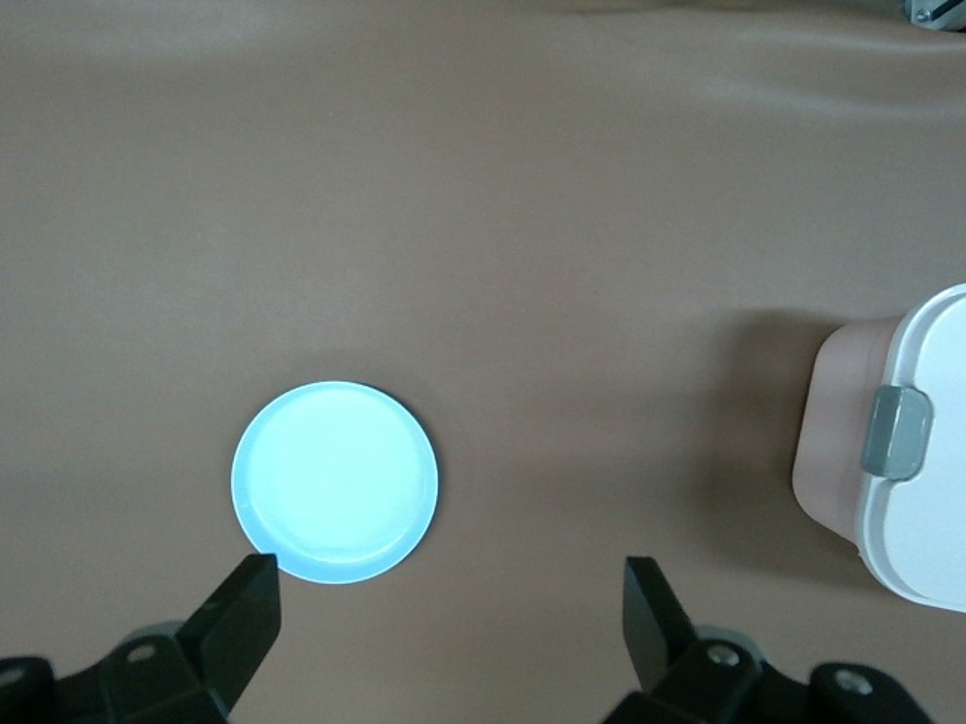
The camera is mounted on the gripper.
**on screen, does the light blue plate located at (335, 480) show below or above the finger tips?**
The light blue plate located at (335, 480) appears above the finger tips in the image.

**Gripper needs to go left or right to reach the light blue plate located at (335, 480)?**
Left.

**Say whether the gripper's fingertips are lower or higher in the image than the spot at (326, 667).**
The gripper's fingertips are higher in the image.

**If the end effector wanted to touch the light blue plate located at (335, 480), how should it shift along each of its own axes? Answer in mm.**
The gripper should go 132 mm to the left, 75 mm down and 373 mm forward.

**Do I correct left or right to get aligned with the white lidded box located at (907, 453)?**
Right, as far as I can tell.

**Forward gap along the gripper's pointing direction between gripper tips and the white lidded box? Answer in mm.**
Estimated 243 mm.

